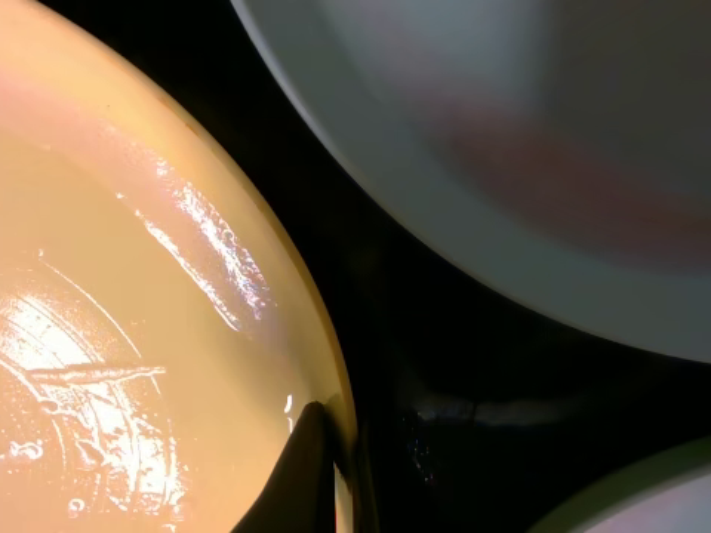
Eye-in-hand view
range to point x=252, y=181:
84 millimeters.
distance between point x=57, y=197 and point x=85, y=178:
7 millimeters.
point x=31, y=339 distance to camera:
87 millimeters.
